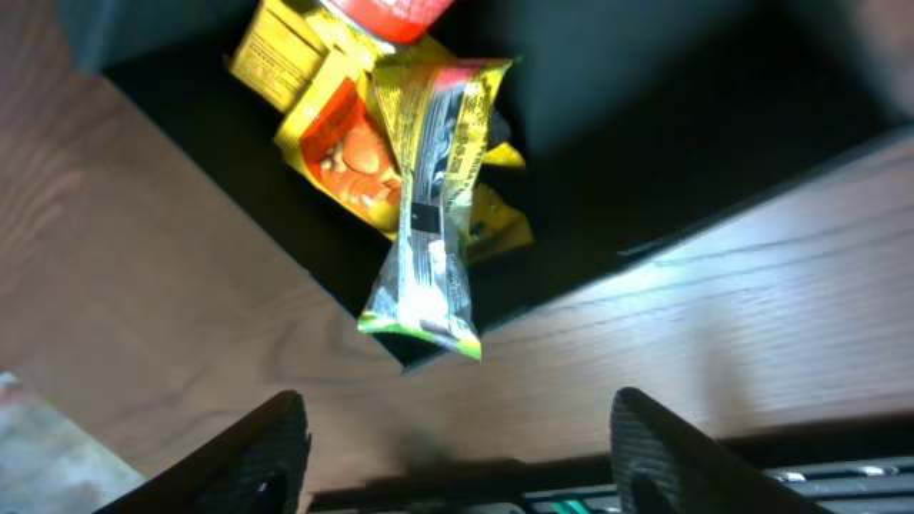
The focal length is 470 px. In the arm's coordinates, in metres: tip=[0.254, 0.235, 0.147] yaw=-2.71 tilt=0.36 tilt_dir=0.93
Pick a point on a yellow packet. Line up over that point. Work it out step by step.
Yellow packet: pixel (280, 52)
Spot straight below the gripper: (559, 152)
Error right in the picture: about -0.123 m
Error up in the picture: about 0.042 m
Picture right, in the arm's axes = (cos(yaw), sin(yaw)) = (cos(-2.71), sin(-2.71)) = (-0.908, -0.418)
Picture up, in the arm's axes = (-sin(yaw), cos(yaw)) = (0.418, -0.908)
Move = error right * picture right + error up * picture up = -0.123 * (-0.908, -0.418) + 0.042 * (0.418, -0.908) = (0.129, 0.013) m
Target = tip + move = (0.254, 0.235) + (0.129, 0.013) = (0.383, 0.248) m
Distance to move = sqrt(0.129^2 + 0.013^2) = 0.130 m
Lined up to begin with (within 0.02 m)? 0.130 >= 0.02, so no
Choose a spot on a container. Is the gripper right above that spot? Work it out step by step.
Container: pixel (683, 106)
Spot straight below the gripper: (559, 152)
Error right in the picture: about 0.047 m
Error up in the picture: about 0.027 m
Picture right, in the arm's axes = (cos(yaw), sin(yaw)) = (cos(-2.71), sin(-2.71)) = (-0.908, -0.418)
Picture up, in the arm's axes = (-sin(yaw), cos(yaw)) = (0.418, -0.908)
Move = error right * picture right + error up * picture up = 0.047 * (-0.908, -0.418) + 0.027 * (0.418, -0.908) = (-0.031, -0.044) m
Target = tip + move = (0.254, 0.235) + (-0.031, -0.044) = (0.223, 0.191) m
Distance to move = sqrt((-0.031)^2 + (-0.044)^2) = 0.054 m
Lined up (within 0.02 m)? 0.054 >= 0.02, so no
